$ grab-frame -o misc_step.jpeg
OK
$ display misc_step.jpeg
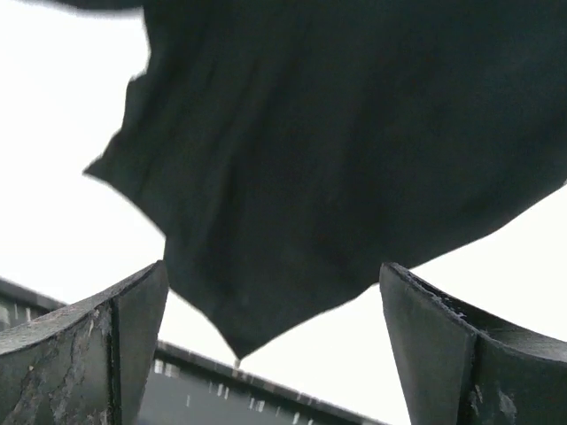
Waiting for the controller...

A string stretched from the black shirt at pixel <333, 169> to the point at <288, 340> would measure 11.5 cm.
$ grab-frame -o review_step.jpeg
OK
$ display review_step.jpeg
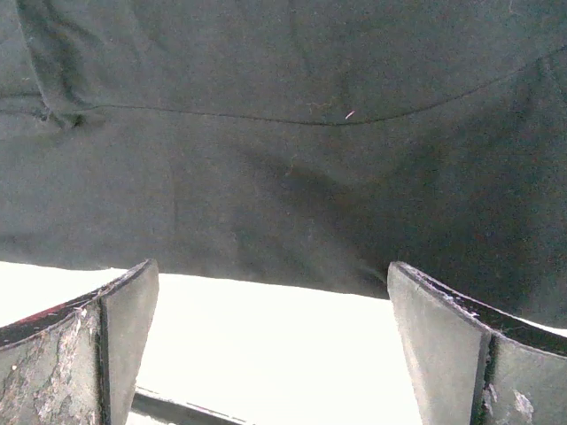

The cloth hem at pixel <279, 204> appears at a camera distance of 17.8 cm.
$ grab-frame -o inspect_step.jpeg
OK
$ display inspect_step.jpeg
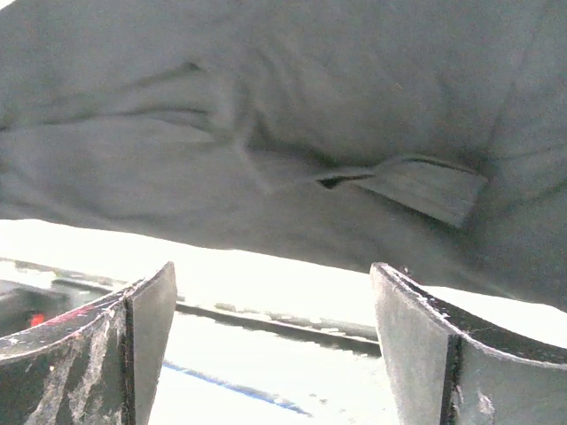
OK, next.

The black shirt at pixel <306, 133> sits 25.6 cm from the camera.
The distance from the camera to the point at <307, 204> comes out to 26.6 cm.
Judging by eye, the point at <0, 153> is 48.2 cm from the camera.
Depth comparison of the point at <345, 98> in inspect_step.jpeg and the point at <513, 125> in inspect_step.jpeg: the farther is the point at <345, 98> in inspect_step.jpeg.
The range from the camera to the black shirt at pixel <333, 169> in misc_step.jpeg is 20.2 cm.
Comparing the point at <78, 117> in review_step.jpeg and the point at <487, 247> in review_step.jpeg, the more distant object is the point at <78, 117> in review_step.jpeg.
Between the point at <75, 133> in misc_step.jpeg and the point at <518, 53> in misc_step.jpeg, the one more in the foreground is the point at <518, 53> in misc_step.jpeg.
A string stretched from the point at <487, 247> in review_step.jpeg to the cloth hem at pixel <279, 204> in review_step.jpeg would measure 8.8 cm.
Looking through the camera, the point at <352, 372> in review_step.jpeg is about 19.1 cm away.
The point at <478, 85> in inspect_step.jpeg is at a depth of 19.9 cm.
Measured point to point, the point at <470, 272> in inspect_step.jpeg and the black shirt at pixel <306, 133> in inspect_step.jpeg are 13.2 cm apart.
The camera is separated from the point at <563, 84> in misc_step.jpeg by 17.3 cm.
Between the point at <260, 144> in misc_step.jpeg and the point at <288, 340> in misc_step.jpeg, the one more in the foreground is the point at <260, 144> in misc_step.jpeg.
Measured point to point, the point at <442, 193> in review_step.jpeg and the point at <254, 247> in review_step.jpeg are 8.9 cm apart.
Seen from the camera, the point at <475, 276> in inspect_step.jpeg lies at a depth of 21.9 cm.
